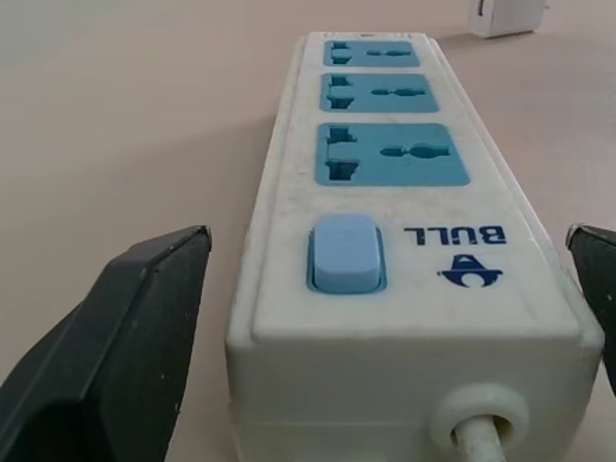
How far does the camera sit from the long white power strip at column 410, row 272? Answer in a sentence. The long white power strip at column 410, row 272 sits about 3.6 inches away.
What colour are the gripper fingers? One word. Black
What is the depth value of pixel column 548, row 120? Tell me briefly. Around 8.8 inches.
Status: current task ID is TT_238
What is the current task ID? The current task ID is TT_238.
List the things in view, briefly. Power strip, cord, small white object, gripper fingers
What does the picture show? A white power strip with blue sockets lies on a pale surface between two dark gripper fingers, with a small white object behind it.
